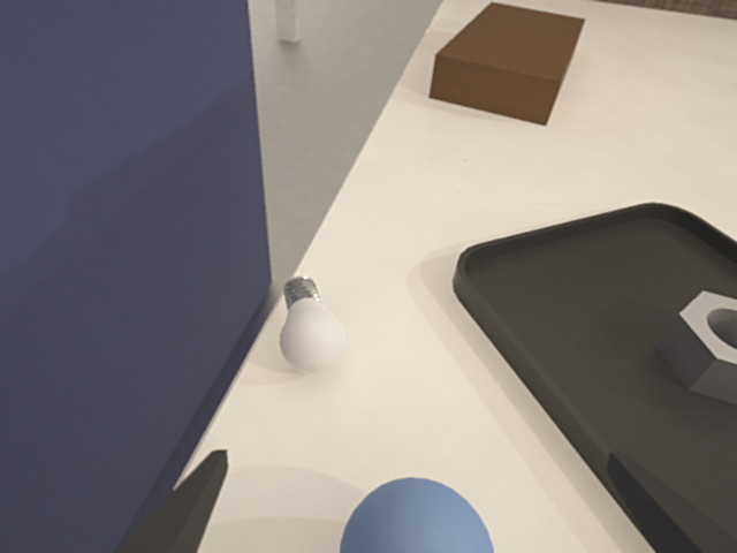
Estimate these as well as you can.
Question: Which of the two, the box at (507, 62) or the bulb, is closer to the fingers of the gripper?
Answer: bulb

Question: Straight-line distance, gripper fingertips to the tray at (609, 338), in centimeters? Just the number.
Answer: 14.8

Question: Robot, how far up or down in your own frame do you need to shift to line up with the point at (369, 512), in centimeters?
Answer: 2.7 down

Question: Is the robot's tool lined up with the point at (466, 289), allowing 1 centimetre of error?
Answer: no

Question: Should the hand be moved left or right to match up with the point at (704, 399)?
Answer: right

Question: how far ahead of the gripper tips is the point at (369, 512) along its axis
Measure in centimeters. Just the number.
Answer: 1.7

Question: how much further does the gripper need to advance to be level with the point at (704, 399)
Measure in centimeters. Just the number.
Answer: 8.8

